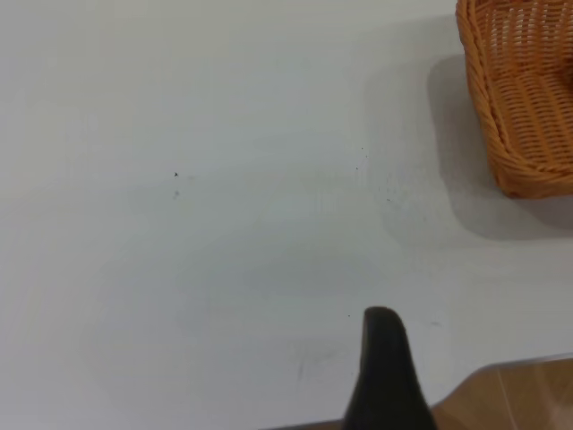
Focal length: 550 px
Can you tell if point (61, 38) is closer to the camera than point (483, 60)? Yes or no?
No

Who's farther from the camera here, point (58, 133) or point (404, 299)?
Point (58, 133)

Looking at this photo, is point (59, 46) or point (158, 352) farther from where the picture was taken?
Point (59, 46)

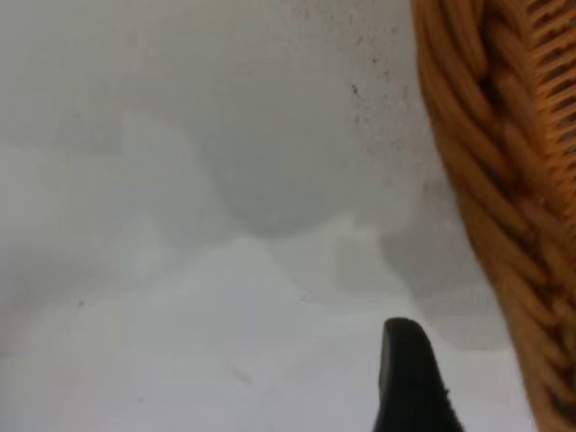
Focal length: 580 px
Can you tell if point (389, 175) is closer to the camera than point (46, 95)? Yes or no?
No

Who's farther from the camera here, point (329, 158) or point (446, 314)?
Point (446, 314)

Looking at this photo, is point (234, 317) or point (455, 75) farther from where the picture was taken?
Point (234, 317)

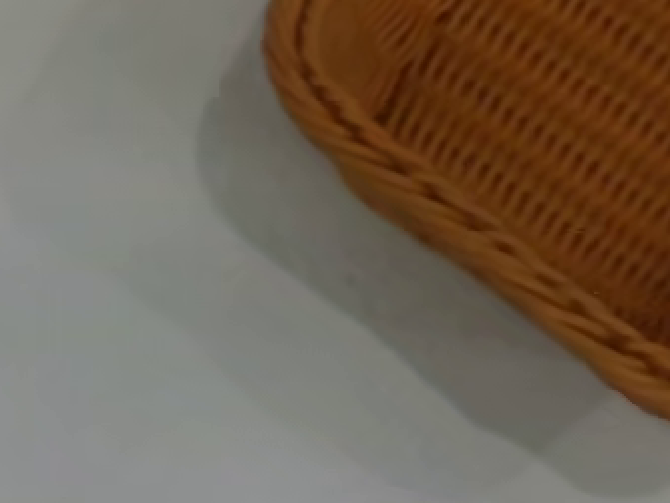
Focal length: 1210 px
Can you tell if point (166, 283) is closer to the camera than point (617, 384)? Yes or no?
No

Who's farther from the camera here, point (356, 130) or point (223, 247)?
Point (223, 247)

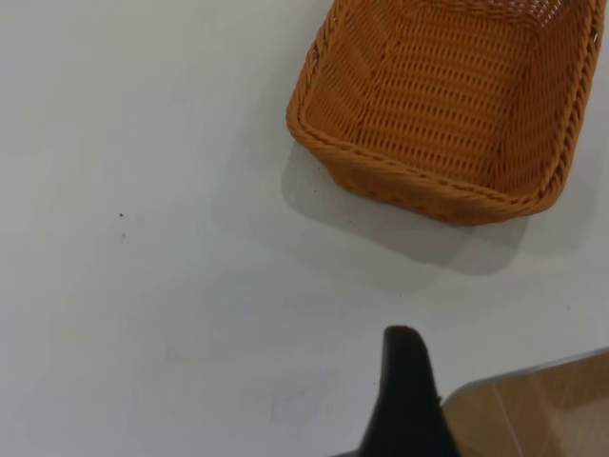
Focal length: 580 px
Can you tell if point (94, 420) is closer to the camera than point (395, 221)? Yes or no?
Yes

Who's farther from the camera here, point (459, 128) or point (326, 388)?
Point (459, 128)

